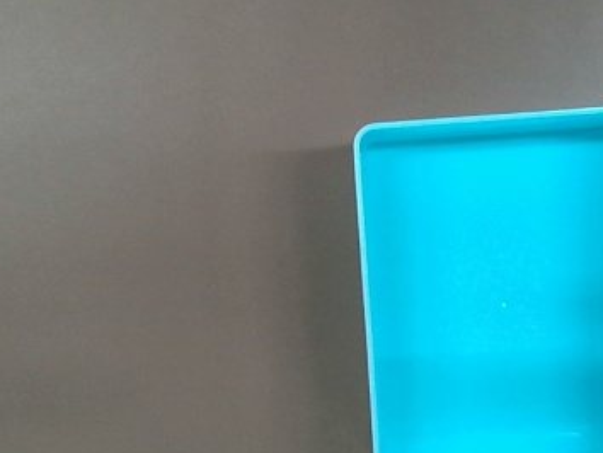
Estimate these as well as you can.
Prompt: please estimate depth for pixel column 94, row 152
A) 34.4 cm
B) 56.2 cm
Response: B)

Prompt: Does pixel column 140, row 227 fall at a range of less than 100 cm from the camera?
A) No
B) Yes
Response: B)

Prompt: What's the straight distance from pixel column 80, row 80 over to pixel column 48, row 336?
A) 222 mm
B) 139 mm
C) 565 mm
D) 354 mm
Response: A)

